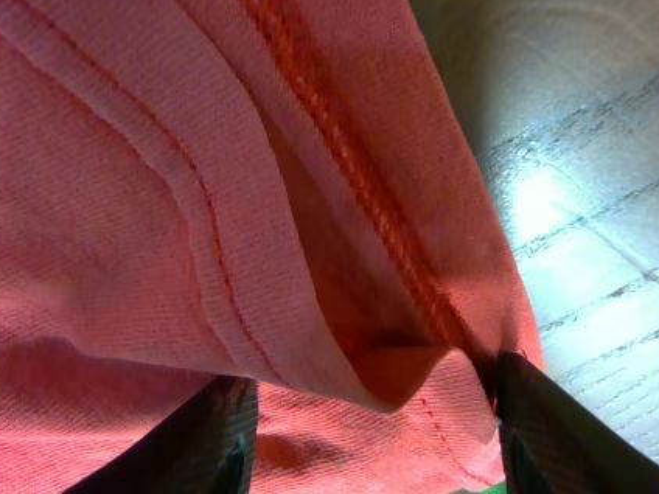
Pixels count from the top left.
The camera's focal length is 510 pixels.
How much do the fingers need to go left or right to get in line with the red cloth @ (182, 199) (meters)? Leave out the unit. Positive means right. -0.024
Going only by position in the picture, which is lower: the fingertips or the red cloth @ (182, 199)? the fingertips
